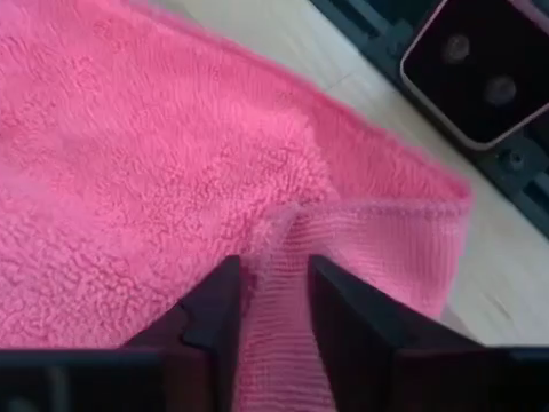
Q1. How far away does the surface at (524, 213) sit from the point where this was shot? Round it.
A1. 14 centimetres

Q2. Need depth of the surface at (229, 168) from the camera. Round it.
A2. 12 centimetres

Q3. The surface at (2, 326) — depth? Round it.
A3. 10 centimetres

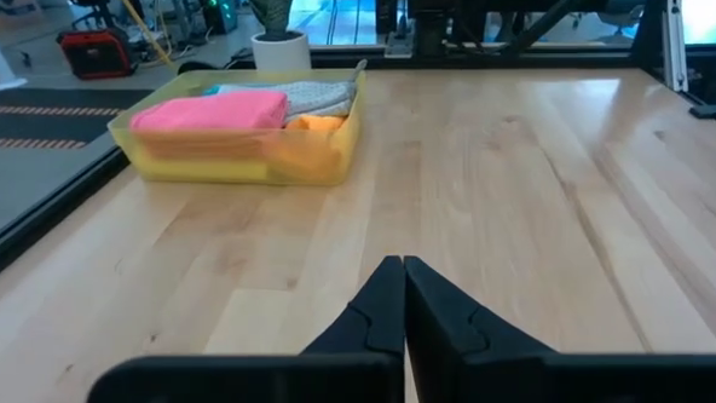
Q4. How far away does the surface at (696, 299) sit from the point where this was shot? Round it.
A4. 27 centimetres

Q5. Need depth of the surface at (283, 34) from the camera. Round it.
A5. 67 centimetres

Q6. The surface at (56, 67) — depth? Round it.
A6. 410 centimetres

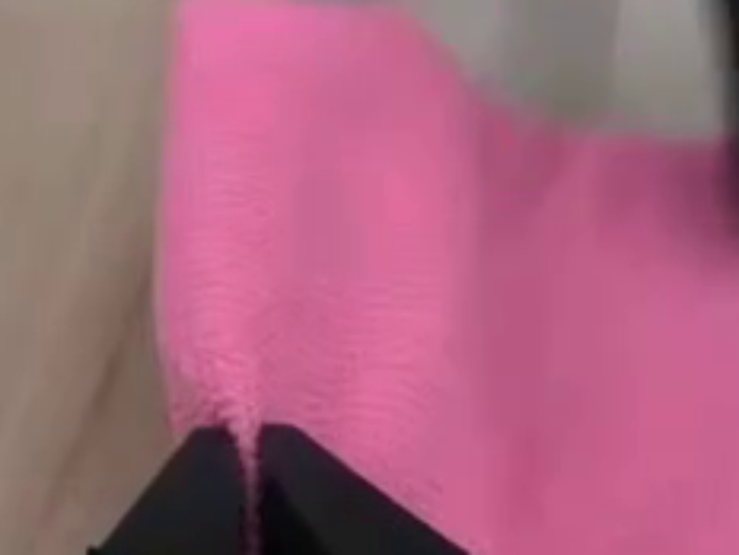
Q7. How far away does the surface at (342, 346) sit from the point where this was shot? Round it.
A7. 14 centimetres

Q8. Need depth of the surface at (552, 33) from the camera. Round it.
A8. 23 centimetres

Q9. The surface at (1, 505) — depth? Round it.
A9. 15 centimetres

